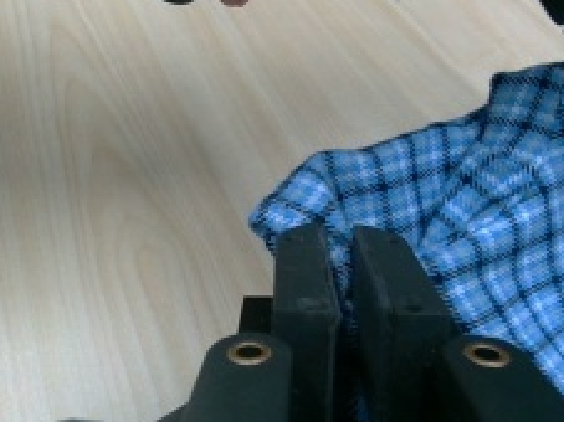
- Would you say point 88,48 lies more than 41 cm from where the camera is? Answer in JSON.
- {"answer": false}
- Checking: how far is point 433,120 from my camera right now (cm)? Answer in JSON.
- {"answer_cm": 22.2}
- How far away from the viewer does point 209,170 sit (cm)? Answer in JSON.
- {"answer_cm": 20.3}
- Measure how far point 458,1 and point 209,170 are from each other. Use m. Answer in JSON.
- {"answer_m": 0.161}
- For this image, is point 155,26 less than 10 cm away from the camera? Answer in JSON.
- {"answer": false}
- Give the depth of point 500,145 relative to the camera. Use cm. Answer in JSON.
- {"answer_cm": 11.6}
